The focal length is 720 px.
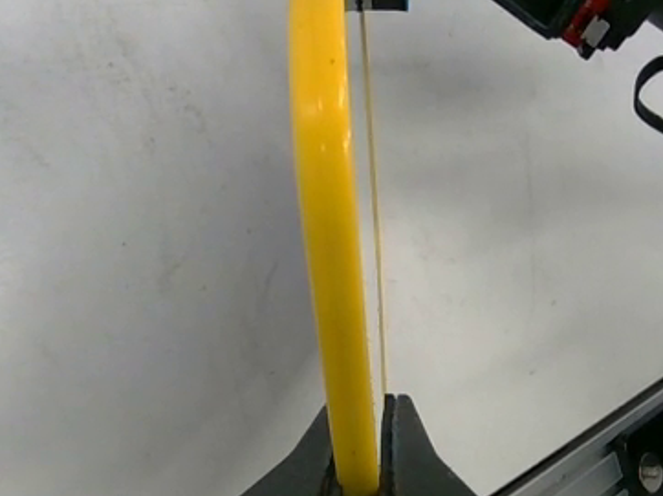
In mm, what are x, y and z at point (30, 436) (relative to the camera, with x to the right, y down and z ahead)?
(-123, 78, 301)

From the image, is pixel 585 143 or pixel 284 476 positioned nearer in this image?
pixel 284 476

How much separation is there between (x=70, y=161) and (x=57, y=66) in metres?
0.044

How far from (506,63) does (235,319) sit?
28.6 centimetres

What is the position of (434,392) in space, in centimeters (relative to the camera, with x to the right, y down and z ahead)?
(6.2, 8.6, 42.1)

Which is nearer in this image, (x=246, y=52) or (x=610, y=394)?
(x=246, y=52)

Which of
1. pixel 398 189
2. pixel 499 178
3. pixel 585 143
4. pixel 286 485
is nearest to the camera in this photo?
pixel 286 485

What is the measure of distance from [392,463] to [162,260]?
0.266 m

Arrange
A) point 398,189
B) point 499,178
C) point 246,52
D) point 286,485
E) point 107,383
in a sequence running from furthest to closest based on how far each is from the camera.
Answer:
1. point 499,178
2. point 398,189
3. point 246,52
4. point 107,383
5. point 286,485

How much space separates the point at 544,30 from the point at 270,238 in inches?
7.16

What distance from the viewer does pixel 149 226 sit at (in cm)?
35.0

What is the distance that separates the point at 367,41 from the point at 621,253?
26.1 centimetres

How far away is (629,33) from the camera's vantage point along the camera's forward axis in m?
0.247

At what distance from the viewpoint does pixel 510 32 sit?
0.528 m

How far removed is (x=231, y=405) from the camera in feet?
1.150

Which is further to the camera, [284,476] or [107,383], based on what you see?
[107,383]

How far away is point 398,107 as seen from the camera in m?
0.453

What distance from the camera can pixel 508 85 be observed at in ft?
1.689

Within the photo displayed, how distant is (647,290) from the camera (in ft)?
1.832

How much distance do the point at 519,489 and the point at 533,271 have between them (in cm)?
14.8

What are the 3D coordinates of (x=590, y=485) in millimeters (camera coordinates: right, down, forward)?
(183, 167, 479)

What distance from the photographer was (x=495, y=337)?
0.457 meters

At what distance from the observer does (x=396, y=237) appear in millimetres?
430
